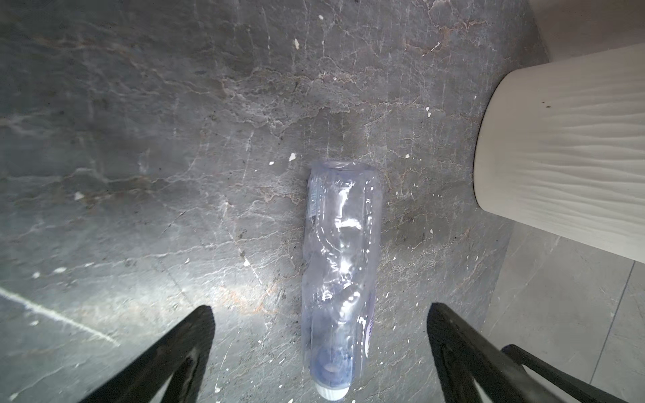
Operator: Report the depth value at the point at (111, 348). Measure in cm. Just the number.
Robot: 12.5
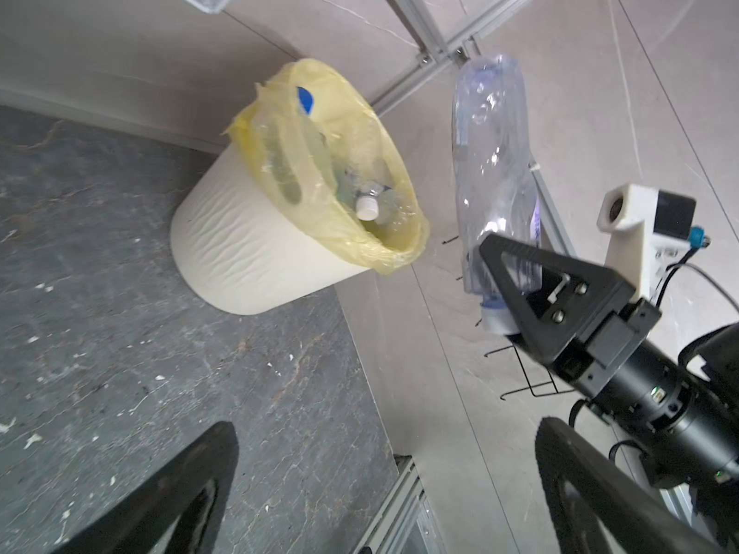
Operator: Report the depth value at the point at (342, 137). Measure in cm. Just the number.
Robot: 51.8
